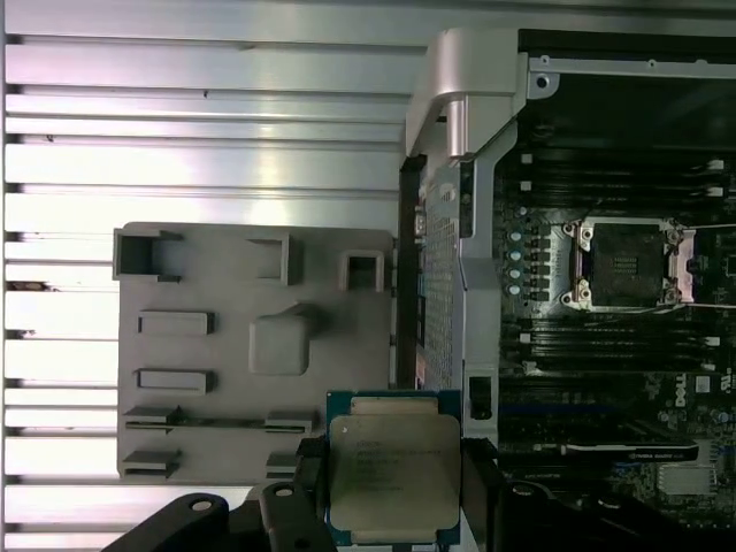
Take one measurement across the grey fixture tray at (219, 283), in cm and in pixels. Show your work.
Physical size: about 21.5 cm
Opposite edges: (118, 352), (390, 357)
Apparent size = sqrt((390 - 118)^2 + (357 - 352)^2) = 272 px
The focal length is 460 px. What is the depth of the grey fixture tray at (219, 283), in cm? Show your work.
Depth = focal length * physical size / apparent size = 460 * 21.5 / 272 = 36.4 cm
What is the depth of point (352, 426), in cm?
14.3
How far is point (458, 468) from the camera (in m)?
0.143
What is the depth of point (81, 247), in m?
0.363
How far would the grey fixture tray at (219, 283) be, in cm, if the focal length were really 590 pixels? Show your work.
Depth = focal length * physical size / apparent size = 590 * 21.5 / 272 = 46.6 cm
